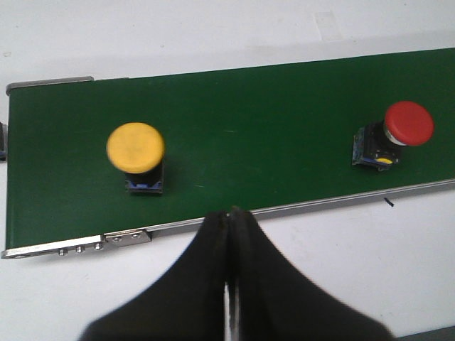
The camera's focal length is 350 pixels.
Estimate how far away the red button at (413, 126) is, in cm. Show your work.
Physical span: about 3.8 cm
Edges: (392, 105), (427, 140)
Span in the image = sqrt((427 - 392)^2 + (140 - 105)^2) = 49 px
Distance from the camera = focal length * physical span / span in the image = 350 * 3.8 / 49 = 27.1 cm
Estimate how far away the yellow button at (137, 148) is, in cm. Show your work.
Physical span: about 4.0 cm
Edges: (106, 148), (164, 148)
Span in the image = 164 - 106 = 58 px
Distance from the camera = focal length * physical span / span in the image = 350 * 4.0 / 58 = 24.1 cm
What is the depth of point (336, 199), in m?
0.334
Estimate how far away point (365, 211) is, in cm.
40.1
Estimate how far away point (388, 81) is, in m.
0.380
